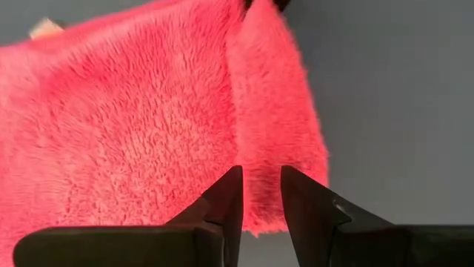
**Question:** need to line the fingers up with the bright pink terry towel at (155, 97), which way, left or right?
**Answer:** left

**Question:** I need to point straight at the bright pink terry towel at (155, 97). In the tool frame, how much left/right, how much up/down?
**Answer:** 6 centimetres to the left and 3 centimetres up

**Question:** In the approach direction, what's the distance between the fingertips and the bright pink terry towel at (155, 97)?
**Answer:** 4 centimetres

